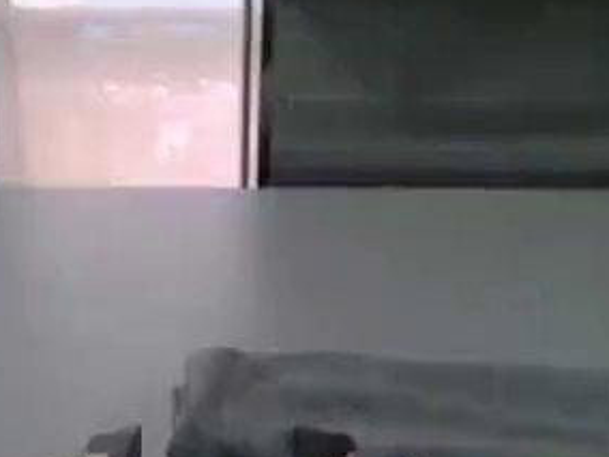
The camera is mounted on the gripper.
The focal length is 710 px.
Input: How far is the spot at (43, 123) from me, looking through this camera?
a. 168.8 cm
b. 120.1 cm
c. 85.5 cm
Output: a
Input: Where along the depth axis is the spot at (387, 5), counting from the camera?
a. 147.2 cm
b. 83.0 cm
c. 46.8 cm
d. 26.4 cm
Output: a
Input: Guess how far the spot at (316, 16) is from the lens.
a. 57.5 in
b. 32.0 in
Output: a
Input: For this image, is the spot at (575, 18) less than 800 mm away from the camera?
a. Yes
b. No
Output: b
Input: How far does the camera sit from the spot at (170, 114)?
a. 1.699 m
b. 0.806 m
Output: a
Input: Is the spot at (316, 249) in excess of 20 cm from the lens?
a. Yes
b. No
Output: a
